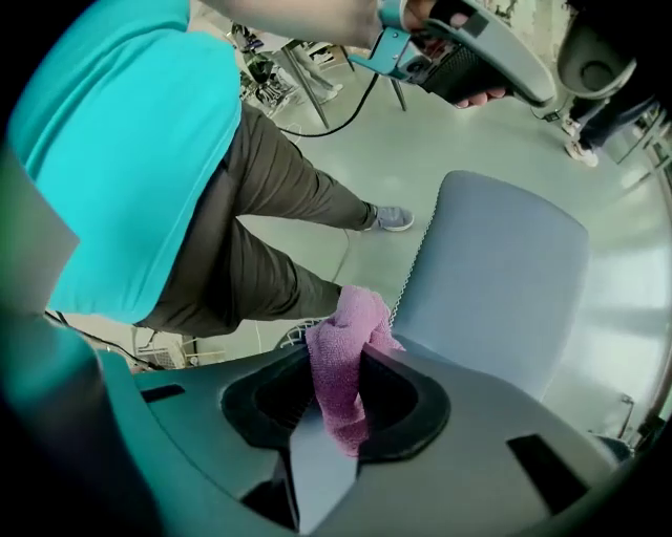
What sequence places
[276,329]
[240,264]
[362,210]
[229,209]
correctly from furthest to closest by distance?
[276,329] > [362,210] > [240,264] > [229,209]

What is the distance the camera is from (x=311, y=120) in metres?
1.200

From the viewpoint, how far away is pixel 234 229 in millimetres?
249

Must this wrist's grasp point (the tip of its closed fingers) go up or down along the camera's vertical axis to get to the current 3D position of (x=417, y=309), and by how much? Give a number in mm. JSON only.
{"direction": "down", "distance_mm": 26}

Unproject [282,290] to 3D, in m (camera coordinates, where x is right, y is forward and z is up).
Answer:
(-0.128, 0.359, -0.056)

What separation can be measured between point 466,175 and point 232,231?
468 mm

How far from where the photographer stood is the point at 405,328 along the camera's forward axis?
0.267 meters

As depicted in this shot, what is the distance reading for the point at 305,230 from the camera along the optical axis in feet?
3.227

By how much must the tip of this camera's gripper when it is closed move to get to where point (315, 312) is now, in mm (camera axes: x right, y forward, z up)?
(-64, 394, -96)

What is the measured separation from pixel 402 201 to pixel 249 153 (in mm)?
722

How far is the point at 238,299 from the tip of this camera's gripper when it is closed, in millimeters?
225

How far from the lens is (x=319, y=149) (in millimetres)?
1075

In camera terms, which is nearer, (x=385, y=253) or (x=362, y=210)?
(x=362, y=210)

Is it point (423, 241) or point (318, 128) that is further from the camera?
point (318, 128)

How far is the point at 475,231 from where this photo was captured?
23.2 cm

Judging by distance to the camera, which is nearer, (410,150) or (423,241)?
(423,241)

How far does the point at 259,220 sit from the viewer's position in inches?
47.95

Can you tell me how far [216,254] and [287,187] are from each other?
222mm

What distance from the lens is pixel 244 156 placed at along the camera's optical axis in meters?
0.208

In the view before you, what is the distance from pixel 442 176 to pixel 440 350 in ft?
2.653

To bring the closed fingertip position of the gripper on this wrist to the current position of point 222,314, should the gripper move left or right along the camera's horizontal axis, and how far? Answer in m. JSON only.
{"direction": "left", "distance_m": 0.188}

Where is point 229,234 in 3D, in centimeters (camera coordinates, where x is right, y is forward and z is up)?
(-17.8, 22.9, 5.3)

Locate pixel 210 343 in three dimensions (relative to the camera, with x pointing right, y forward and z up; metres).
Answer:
(-1.314, 1.290, -0.801)

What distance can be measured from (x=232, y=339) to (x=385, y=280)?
131.3cm

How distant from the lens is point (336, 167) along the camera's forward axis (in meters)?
0.969

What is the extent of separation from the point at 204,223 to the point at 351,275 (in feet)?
2.264

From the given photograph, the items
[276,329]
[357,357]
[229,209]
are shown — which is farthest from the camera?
[276,329]
